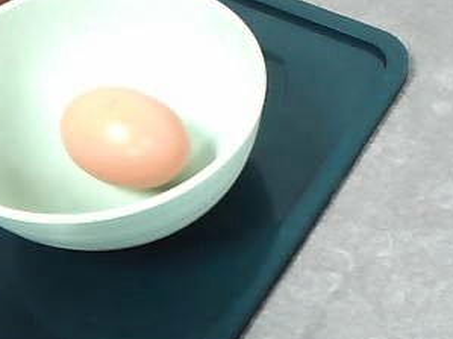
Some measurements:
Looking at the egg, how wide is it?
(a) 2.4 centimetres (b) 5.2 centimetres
b
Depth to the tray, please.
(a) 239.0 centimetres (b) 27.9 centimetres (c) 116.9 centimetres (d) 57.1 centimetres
b
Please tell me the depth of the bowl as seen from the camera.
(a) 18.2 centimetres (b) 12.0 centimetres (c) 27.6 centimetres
c
